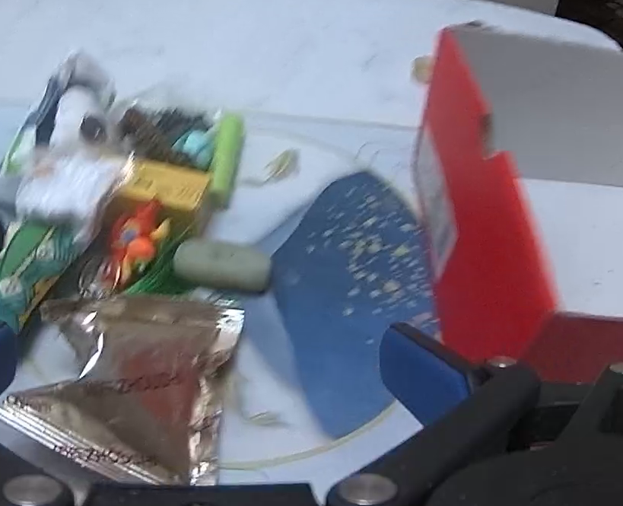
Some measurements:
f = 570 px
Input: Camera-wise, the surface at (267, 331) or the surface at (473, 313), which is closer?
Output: The surface at (473, 313).
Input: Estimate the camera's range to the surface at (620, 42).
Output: Approximately 239.0 cm.
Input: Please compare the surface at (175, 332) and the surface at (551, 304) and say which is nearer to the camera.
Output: The surface at (551, 304).
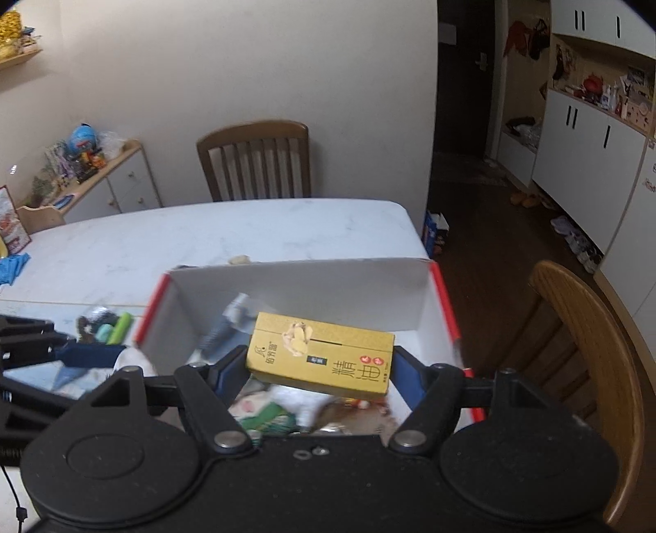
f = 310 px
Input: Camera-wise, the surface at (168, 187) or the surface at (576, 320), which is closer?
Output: The surface at (576, 320).
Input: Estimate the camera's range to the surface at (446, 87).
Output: Approximately 215.3 cm.
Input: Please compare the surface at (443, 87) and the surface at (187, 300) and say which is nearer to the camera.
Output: The surface at (187, 300).
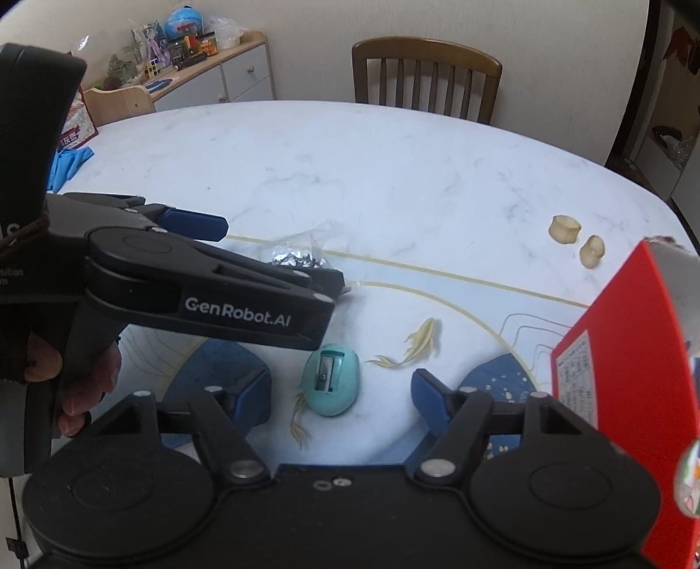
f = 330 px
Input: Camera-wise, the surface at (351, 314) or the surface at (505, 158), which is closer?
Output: The surface at (351, 314).
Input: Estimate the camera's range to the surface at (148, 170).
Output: Approximately 35.1 cm.
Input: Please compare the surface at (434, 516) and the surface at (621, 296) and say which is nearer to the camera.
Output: The surface at (434, 516).
